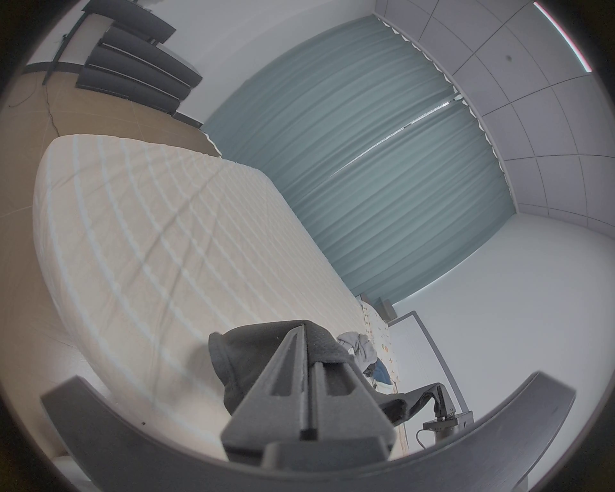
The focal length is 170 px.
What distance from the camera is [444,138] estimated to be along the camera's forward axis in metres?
1.27

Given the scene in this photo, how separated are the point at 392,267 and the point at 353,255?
1.610 ft

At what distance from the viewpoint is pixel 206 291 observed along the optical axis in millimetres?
344

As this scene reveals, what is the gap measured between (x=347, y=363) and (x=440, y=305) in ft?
6.40

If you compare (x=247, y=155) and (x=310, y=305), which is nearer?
(x=310, y=305)

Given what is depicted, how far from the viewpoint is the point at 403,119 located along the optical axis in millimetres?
1319

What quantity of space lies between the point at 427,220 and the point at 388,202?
0.50m

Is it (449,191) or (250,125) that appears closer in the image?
(449,191)

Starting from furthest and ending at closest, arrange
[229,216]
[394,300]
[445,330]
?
[394,300] > [445,330] > [229,216]

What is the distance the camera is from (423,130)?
4.287 ft

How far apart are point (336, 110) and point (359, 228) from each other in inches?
50.60

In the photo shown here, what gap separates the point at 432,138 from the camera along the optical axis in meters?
1.31

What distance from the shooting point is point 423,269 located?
5.590 feet

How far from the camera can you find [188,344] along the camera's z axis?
23.9cm

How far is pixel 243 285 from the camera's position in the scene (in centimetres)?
46.4

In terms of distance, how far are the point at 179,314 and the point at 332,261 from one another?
1679 mm

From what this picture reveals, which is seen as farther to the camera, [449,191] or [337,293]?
[449,191]

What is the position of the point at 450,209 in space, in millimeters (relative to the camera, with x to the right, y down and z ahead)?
(1596, -396, 1465)

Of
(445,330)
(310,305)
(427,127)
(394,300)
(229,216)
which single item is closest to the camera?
(229,216)

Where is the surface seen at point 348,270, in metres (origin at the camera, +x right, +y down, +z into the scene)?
(0.475, 0.287, 1.850)

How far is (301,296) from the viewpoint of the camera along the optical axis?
2.336ft

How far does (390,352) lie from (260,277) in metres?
1.22

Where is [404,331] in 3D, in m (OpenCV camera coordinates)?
(0.967, 0.851, 1.389)
